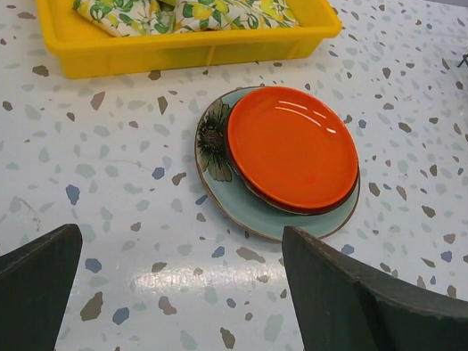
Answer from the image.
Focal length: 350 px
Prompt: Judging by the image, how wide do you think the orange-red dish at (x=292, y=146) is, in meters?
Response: Approximately 0.151 meters.

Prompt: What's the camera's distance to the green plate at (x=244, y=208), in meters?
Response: About 0.356 meters.

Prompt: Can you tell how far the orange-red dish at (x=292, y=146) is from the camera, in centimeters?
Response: The camera is 38.9 centimeters from the orange-red dish at (x=292, y=146).

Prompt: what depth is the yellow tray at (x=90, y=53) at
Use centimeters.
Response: Estimated at 35.3 centimeters.

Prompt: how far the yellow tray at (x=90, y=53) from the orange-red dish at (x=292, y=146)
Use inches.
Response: Looks like 9.3 inches.

